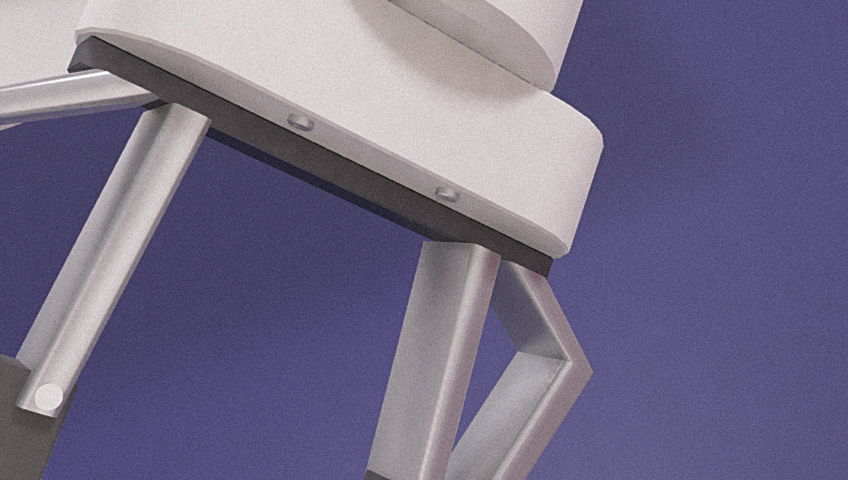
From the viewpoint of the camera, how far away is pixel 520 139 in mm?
203

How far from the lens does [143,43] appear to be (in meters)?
0.172

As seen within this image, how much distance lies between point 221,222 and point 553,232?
1264mm

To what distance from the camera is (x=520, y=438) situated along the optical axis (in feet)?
0.723

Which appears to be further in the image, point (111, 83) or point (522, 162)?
point (522, 162)

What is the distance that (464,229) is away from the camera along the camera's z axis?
0.217m

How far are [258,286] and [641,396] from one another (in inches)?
20.98

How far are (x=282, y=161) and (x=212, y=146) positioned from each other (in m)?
1.332

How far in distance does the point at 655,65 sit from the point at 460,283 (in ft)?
4.660

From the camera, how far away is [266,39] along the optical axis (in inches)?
6.92

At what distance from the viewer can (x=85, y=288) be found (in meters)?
0.172

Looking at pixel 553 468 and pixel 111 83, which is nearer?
pixel 111 83

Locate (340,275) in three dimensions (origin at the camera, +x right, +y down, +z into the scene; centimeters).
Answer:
(-11.5, 4.9, 139.4)

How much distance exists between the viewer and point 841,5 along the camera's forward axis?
161.5 cm

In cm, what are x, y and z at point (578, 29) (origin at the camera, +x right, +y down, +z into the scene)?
(24.4, -33.2, 159.4)

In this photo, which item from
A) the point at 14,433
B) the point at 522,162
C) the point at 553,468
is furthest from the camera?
the point at 553,468

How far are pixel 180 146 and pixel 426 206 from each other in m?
0.055

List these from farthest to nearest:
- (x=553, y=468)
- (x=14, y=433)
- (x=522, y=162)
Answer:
(x=553, y=468)
(x=522, y=162)
(x=14, y=433)

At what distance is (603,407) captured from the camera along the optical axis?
1.304 m

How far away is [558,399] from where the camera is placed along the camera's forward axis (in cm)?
22.5

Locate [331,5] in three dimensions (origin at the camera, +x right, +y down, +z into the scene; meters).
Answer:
(-0.017, -0.042, 0.182)

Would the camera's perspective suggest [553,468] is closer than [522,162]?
No

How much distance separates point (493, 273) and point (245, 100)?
0.211 ft
